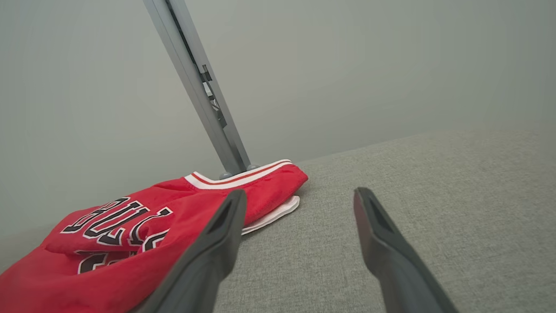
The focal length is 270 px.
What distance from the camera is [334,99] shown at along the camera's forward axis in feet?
1.949

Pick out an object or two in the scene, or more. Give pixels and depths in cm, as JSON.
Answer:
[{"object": "post", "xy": [191, 64], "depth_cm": 59.9}]

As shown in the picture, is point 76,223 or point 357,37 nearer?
point 76,223

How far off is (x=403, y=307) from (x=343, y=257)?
0.142 meters

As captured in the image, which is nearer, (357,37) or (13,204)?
(357,37)

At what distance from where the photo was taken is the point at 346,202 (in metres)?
0.255

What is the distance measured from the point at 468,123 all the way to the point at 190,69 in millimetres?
629

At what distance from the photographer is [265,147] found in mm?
673

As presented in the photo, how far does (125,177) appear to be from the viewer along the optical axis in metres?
0.739

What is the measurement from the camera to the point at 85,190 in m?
0.772

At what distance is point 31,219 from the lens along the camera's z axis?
846mm

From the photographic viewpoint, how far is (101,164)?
725mm

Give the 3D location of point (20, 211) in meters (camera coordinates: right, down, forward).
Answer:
(-0.784, 0.168, 0.832)

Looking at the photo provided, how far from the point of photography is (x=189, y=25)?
56.3 cm

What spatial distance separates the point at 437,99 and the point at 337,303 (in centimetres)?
55.3

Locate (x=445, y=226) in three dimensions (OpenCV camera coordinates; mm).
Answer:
(131, 54, 196)

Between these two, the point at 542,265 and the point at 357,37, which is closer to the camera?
the point at 542,265

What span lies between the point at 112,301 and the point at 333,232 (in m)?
0.177
